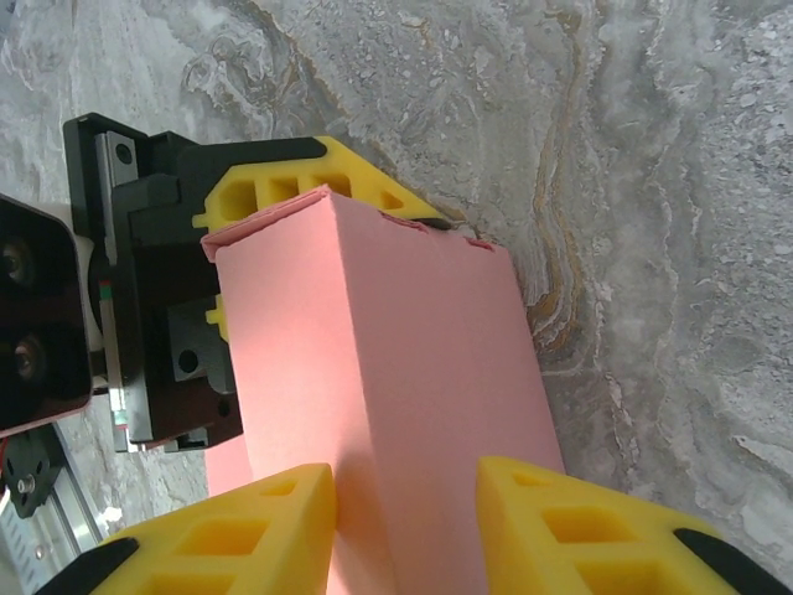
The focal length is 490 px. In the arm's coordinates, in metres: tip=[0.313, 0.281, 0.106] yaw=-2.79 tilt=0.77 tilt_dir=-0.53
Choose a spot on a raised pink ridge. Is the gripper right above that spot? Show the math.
Raised pink ridge: at (397, 373)
Where the gripper would land: (403, 481)
Gap right in the picture ≈ -0.003 m
Gap up in the picture ≈ 0.020 m
Picture right, in the arm's axes = (cos(yaw), sin(yaw)) = (cos(-2.79), sin(-2.79)) = (-0.939, -0.344)
Picture up, in the arm's axes = (-sin(yaw), cos(yaw)) = (0.344, -0.939)
Move = gap right · picture right + gap up · picture up = -0.003 · (-0.939, -0.344) + 0.020 · (0.344, -0.939) = (0.010, -0.018) m
New position = tip + move = (0.313, 0.281) + (0.010, -0.018) = (0.323, 0.263) m
Length of the move = √(0.010² + (-0.018)²) = 0.021 m
Lined up (within 0.02 m)? 0.021 ≥ 0.02, so no
